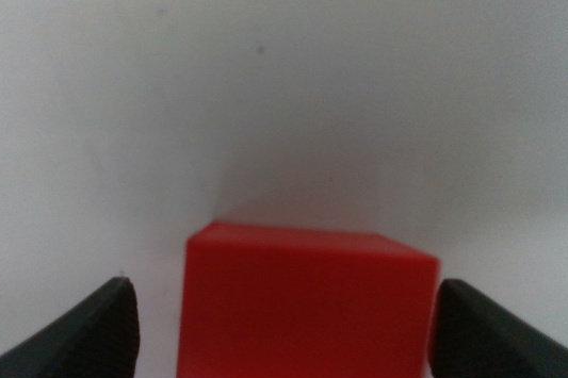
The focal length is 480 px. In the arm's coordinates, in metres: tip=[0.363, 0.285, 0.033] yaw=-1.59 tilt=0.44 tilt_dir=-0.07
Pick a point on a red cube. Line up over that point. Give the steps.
Red cube: pixel (309, 309)
Where the gripper would land: (278, 324)
Error right in the picture: about 0.006 m
Error up in the picture: about 0.005 m
Picture right, in the arm's axes = (cos(yaw), sin(yaw)) = (cos(-1.59), sin(-1.59)) = (-0.019, -1.000)
Picture up, in the arm's axes = (-sin(yaw), cos(yaw)) = (1.000, -0.019)
Move = error right * picture right + error up * picture up = 0.006 * (-0.019, -1.000) + 0.005 * (1.000, -0.019) = (0.005, -0.006) m
New position = tip + move = (0.363, 0.285) + (0.005, -0.006) = (0.368, 0.279) m
Distance to move = sqrt(0.005^2 + (-0.006)^2) = 0.008 m
Lined up to begin with (within 0.02 m)? 0.008 < 0.02, so yes
